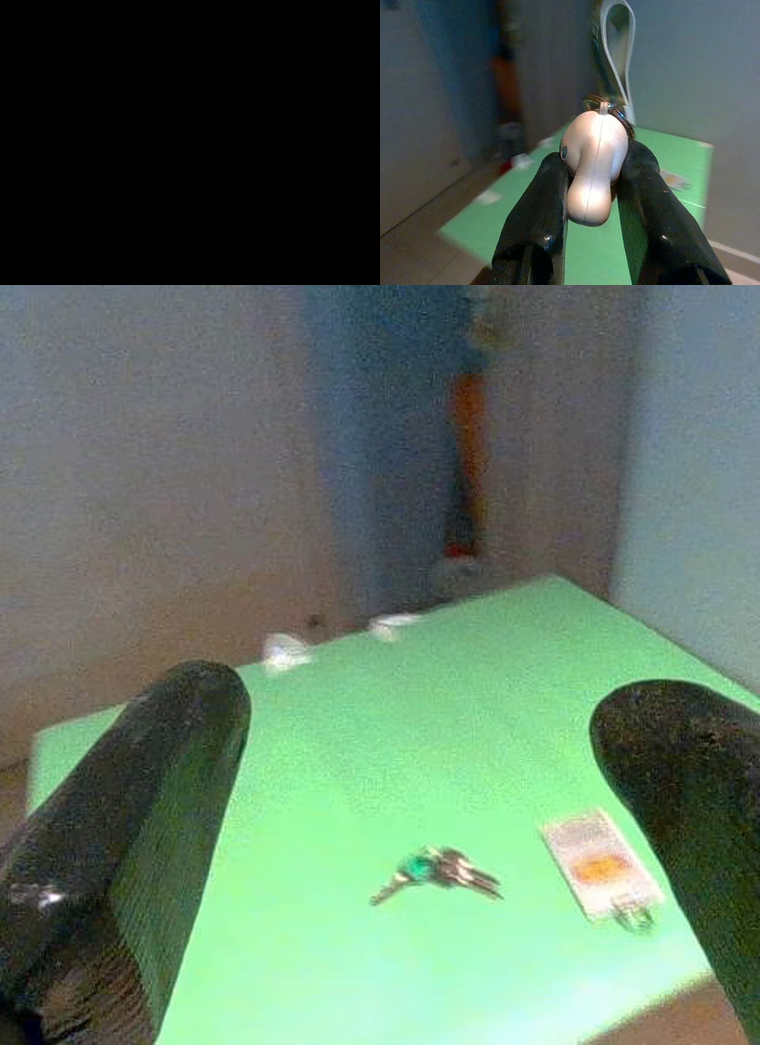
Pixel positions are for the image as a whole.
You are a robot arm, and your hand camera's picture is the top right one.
Can you estimate how wide the pale rounded fob at (592, 163) actually is?
A: 18 mm
B: 34 mm
A: 18 mm
What would the pale rounded fob at (592, 163) measure tip to tip?
A: 36 mm
B: 17 mm
A: 36 mm
